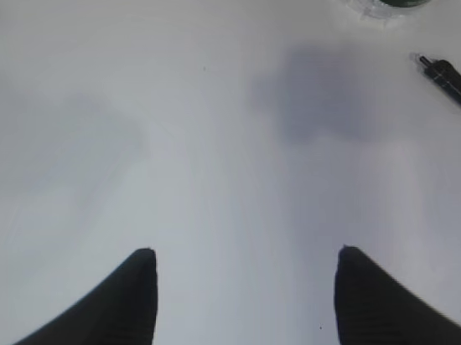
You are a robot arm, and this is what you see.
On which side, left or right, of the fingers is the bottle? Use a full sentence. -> To center on the bottle, the arm must translate right.
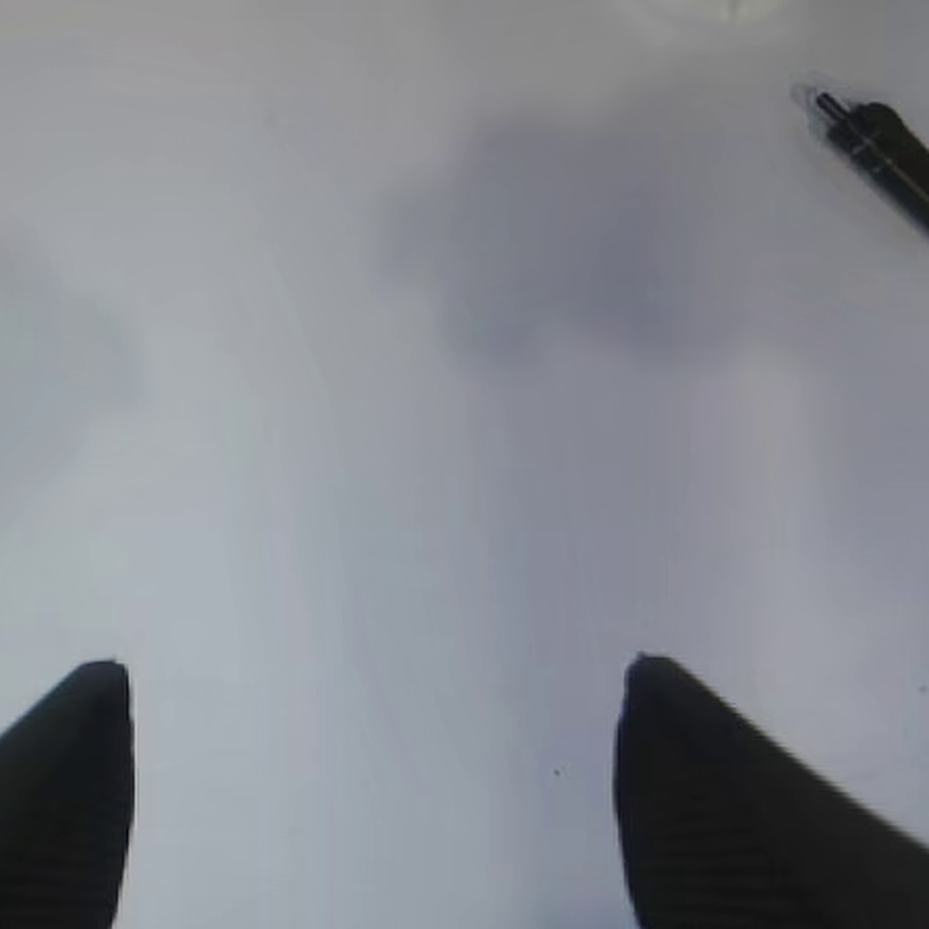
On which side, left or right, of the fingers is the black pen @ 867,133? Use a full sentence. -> To center on the black pen, the arm must translate right.
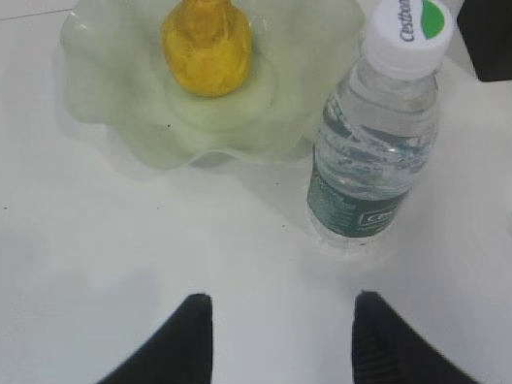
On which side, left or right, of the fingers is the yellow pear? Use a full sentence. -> To center on the yellow pear, the arm must translate left.
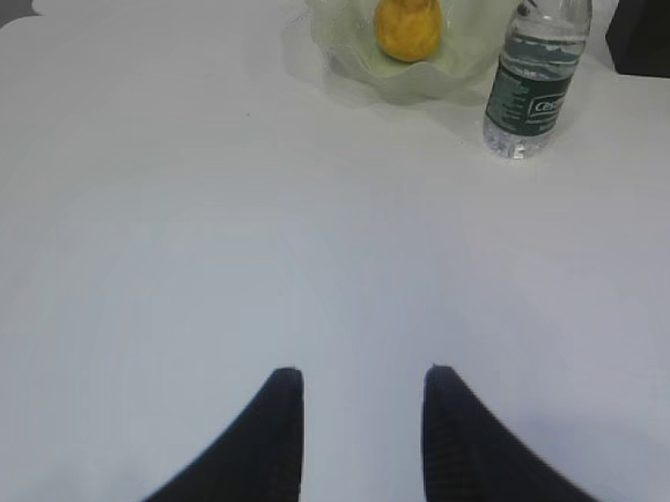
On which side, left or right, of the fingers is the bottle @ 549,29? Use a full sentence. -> To center on the bottle @ 549,29, the arm must translate right.
